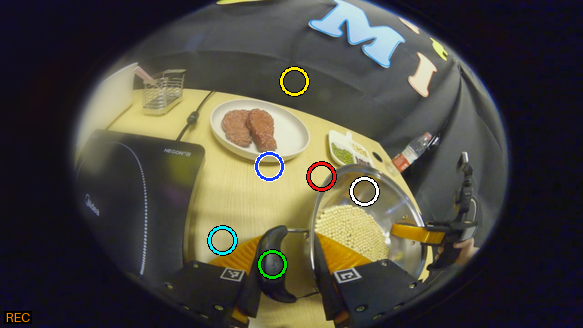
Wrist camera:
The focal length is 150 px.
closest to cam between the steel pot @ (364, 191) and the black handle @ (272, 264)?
the black handle
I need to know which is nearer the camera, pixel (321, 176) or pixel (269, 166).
pixel (269, 166)
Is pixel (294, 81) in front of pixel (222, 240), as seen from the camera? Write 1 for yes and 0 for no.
0
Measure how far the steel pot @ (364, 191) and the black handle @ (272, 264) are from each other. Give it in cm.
21.9 centimetres
